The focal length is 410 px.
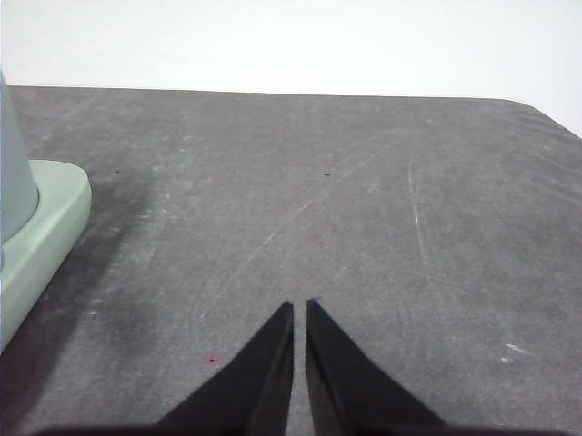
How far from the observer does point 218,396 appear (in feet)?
0.242

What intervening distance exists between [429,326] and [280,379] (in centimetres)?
21.1

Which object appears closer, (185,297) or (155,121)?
(185,297)

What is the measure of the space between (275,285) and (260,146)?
24.8 centimetres

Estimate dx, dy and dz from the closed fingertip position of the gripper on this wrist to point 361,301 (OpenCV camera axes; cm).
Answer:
(4.4, 3.1, 17.2)

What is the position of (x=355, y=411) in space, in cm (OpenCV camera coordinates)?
(1.0, 3.3, 6.9)

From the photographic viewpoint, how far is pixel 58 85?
66.5 cm

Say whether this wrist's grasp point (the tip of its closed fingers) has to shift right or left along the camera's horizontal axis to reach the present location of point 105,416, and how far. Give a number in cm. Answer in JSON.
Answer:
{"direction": "left", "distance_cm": 10.2}

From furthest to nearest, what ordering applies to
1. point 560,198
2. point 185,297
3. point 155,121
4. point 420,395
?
point 155,121, point 560,198, point 185,297, point 420,395

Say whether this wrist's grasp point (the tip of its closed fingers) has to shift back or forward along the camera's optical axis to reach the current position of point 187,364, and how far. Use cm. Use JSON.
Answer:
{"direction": "forward", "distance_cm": 12.1}

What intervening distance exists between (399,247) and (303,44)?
0.432 m

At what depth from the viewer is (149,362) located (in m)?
0.244

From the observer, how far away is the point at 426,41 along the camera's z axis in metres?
0.653

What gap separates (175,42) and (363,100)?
0.312 m

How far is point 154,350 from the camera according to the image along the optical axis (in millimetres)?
251

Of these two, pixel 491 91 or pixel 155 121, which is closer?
pixel 155 121

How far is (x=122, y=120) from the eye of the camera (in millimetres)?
554

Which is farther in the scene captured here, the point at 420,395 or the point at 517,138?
the point at 517,138

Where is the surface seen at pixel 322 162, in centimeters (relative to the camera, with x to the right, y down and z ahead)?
(2.8, -6.4, 47.9)

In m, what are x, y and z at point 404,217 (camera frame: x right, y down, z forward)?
(0.101, 0.001, 0.389)

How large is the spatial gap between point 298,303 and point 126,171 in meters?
0.259

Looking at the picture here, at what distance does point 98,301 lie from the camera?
0.925 ft

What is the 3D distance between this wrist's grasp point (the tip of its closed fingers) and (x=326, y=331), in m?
0.024

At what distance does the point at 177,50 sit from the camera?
0.648 m

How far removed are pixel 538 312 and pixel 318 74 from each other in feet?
1.661

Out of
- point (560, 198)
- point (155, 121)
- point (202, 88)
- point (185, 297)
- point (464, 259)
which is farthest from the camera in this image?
point (202, 88)

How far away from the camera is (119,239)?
1.114 feet
